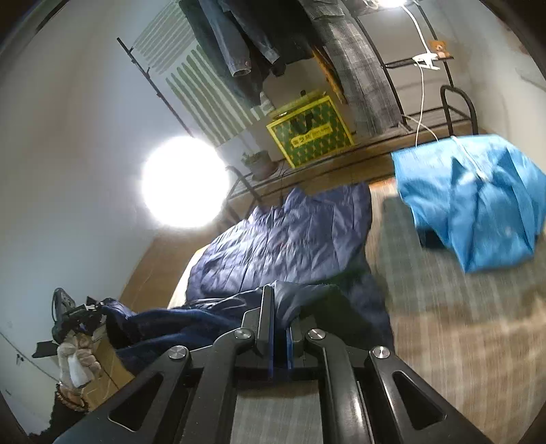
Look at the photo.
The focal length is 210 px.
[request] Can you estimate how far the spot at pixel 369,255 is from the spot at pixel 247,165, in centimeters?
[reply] 94.5 centimeters
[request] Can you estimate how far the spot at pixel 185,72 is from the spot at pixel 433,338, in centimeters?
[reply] 130.9 centimeters
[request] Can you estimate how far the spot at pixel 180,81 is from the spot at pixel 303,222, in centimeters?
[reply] 99.6 centimeters
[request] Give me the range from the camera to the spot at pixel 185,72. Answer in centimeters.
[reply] 75.3 centimeters
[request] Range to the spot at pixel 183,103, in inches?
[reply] 35.1 inches
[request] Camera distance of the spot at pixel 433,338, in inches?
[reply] 7.9 inches
